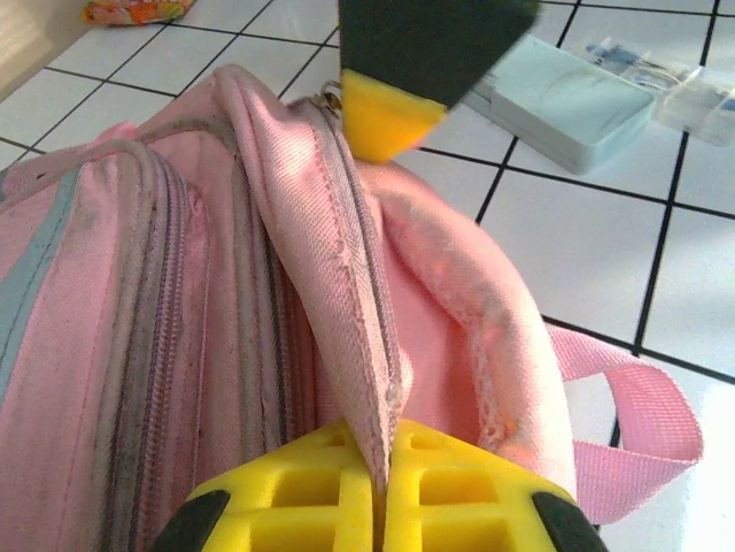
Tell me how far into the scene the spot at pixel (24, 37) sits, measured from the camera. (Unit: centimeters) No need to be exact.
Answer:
About 49cm.
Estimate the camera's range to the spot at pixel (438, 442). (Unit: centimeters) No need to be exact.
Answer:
About 8cm.
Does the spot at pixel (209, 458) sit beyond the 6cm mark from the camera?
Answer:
Yes.
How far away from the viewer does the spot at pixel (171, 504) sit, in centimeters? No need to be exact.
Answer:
About 10cm.
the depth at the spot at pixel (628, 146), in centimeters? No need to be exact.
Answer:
About 29cm.
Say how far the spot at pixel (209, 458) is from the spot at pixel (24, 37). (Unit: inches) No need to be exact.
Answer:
About 23in.
